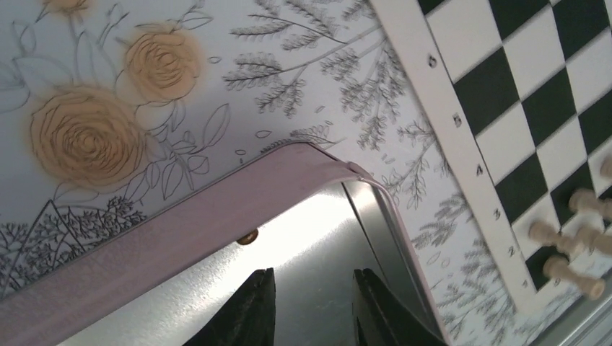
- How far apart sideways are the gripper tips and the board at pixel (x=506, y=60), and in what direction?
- 0.108 m to the right
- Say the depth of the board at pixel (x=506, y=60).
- approximately 0.172 m
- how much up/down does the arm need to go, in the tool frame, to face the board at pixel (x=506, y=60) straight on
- 0.055 m up
